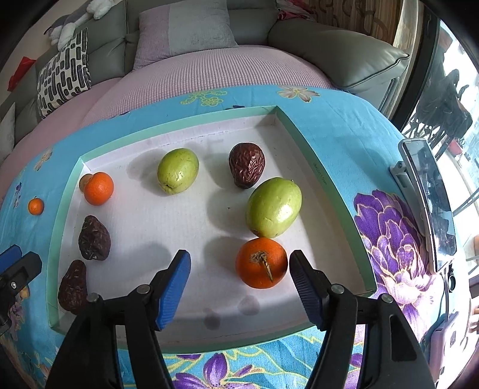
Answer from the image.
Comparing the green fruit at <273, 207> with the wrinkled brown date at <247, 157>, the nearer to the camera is the green fruit.
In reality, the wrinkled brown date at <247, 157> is 3.2 cm wide.
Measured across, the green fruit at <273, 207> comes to 4.8 cm.
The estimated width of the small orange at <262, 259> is 3.4 cm.
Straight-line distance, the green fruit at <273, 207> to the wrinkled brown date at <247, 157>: 5.9 cm.
